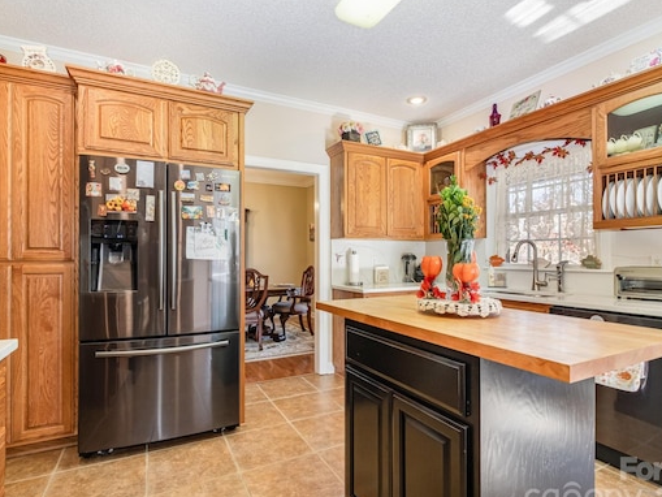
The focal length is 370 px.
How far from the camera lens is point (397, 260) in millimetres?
4443

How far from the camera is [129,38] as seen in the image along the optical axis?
9.15 feet

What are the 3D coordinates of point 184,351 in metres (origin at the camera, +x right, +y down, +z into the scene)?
(-0.97, 0.69, 2.47)

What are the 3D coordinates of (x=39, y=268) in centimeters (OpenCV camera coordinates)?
(-181, 13, 236)

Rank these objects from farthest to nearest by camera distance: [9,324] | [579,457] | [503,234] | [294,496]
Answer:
[503,234], [9,324], [294,496], [579,457]

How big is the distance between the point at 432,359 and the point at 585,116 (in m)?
2.47

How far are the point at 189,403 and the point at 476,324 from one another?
205cm

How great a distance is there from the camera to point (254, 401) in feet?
10.6

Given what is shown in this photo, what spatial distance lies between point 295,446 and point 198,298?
118cm

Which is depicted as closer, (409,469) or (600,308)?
(409,469)

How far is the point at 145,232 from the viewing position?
7.91 ft

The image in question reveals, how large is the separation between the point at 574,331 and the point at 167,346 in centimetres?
226

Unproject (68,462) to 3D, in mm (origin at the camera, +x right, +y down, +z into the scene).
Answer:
(-1609, 1317, 2289)

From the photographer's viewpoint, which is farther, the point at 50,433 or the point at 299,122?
the point at 299,122

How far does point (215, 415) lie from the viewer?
2566 millimetres

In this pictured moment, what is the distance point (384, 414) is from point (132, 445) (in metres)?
1.85

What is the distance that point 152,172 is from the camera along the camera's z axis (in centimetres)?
245

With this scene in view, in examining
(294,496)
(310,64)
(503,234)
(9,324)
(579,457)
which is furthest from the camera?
(503,234)

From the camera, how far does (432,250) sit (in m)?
4.50

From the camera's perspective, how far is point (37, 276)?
2.36m

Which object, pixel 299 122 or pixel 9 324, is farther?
pixel 299 122

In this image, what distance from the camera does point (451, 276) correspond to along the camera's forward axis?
1.51 m

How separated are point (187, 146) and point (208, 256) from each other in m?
0.77
